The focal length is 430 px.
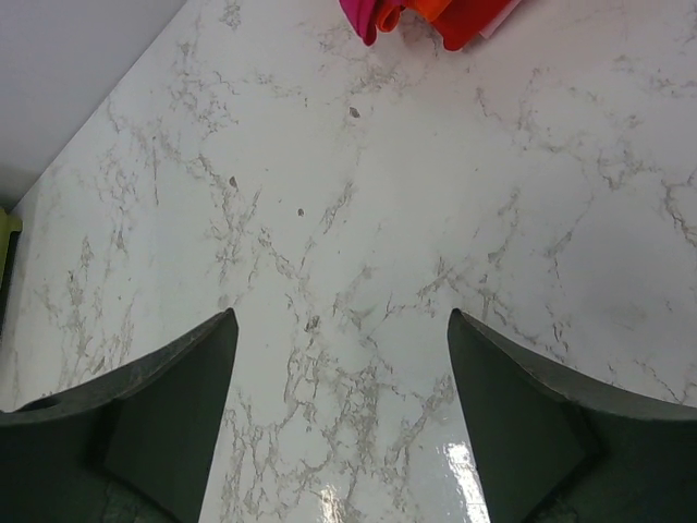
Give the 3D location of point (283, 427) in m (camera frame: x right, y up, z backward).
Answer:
(-0.040, -0.105, -0.269)

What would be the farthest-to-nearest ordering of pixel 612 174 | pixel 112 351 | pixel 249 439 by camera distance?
pixel 112 351 > pixel 249 439 > pixel 612 174

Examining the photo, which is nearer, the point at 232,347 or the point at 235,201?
the point at 232,347

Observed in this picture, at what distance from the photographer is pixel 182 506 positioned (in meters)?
0.100

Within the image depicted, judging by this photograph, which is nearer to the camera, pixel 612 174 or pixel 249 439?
pixel 612 174

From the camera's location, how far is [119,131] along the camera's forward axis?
550mm

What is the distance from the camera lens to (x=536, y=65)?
0.229 m

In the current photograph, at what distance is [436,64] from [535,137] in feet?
0.293

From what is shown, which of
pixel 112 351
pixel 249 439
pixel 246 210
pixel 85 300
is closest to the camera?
pixel 249 439

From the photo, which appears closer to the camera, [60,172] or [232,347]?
[232,347]

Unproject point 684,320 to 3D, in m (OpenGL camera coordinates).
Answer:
(0.133, -0.023, -0.165)

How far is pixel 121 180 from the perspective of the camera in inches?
19.94

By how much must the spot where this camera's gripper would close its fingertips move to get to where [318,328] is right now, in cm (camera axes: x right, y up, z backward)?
(-1.6, -2.1, -12.3)

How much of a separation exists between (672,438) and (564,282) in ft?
0.524

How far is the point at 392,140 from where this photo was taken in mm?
275

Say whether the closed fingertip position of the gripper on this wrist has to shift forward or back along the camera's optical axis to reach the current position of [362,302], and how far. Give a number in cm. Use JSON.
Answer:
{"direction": "forward", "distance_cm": 10.9}

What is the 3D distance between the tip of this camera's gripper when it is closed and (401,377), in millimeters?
96

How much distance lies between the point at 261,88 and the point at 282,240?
157 millimetres

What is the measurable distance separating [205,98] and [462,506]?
421mm

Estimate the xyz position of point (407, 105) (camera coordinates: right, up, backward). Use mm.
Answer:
(40, 102, -275)

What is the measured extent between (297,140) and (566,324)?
232 mm

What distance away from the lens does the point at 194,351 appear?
10.8cm

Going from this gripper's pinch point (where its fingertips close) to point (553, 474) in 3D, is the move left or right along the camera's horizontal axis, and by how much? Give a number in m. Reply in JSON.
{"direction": "right", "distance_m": 0.039}

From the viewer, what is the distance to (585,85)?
0.211 m

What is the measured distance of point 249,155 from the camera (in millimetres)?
364

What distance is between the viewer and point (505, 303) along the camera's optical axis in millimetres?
207

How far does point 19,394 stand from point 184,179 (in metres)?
0.369
